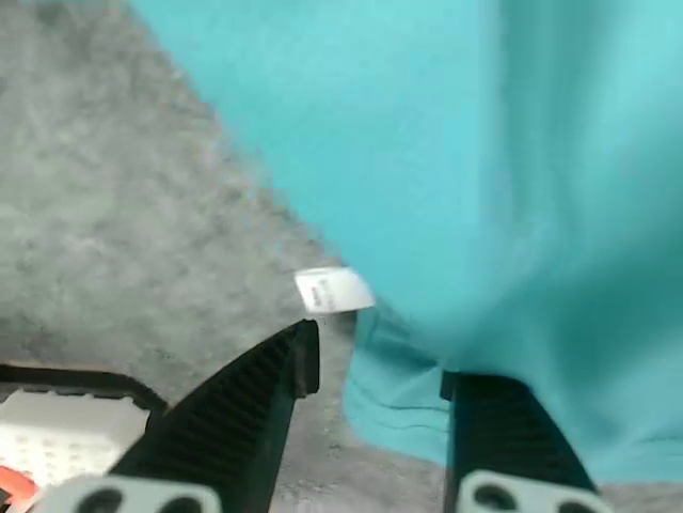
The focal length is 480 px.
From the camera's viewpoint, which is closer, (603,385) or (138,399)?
(603,385)

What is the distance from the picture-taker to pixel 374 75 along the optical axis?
0.084 meters

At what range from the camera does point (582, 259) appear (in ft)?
0.317

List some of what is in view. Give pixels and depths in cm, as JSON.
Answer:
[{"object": "small white care label", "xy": [332, 291], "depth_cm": 12.1}]

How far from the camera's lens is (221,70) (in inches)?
3.61

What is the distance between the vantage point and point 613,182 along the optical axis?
87 millimetres

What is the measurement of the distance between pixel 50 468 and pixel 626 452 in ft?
0.617

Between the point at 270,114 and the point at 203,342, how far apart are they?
0.250 feet

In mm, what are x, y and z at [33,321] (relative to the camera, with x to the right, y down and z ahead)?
(-101, 20, 152)

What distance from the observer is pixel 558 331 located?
10.7 cm

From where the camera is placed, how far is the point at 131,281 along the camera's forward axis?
0.132 metres

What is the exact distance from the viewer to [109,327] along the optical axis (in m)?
0.147

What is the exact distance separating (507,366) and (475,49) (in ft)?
0.225

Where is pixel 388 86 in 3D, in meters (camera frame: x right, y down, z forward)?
(0.006, -0.030, 0.084)

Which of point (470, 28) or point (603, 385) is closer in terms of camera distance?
point (470, 28)

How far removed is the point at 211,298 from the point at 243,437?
49 mm

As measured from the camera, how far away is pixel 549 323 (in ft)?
0.349

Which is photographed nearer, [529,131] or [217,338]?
[529,131]
